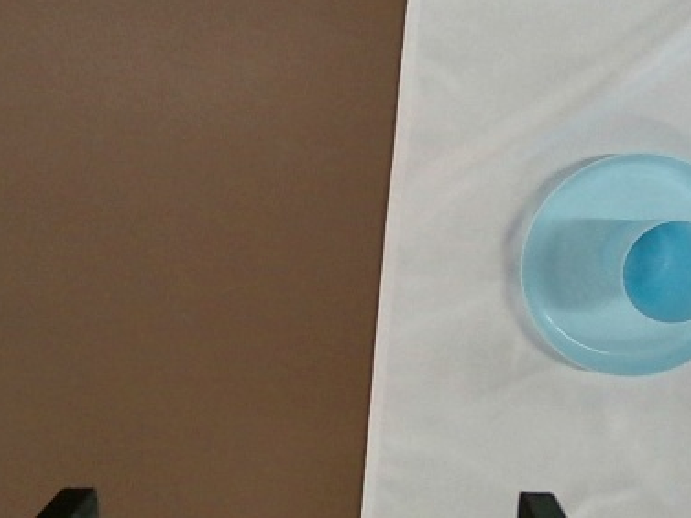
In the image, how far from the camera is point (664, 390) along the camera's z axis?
60.0 centimetres

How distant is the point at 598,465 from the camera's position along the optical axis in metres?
0.61

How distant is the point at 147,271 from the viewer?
61.6 centimetres

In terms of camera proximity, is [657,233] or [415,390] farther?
[415,390]

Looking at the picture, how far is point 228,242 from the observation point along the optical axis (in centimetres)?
60.7

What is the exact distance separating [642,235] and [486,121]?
0.15 m

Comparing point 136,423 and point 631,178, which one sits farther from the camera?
point 136,423

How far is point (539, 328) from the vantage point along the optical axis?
593mm

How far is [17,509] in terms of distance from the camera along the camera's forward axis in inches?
26.02

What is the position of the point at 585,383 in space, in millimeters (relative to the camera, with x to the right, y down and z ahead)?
(205, 107, 603)

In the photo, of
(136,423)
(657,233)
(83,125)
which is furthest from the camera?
(136,423)

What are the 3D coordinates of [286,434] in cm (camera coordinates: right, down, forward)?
(-5.2, 15.6, 63.1)

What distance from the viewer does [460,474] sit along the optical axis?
624mm

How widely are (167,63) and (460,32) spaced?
0.788 ft

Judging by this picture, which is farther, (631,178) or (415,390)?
(415,390)

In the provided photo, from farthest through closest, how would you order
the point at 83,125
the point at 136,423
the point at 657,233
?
1. the point at 136,423
2. the point at 83,125
3. the point at 657,233

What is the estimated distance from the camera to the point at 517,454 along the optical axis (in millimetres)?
617

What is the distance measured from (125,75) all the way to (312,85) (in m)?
0.16

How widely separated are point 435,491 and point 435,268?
0.20m

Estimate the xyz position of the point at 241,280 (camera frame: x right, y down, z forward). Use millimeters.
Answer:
(-89, 19, 611)

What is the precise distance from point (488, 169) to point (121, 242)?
12.47 inches

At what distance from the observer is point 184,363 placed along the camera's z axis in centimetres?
62.6

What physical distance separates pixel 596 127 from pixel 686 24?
10.3cm
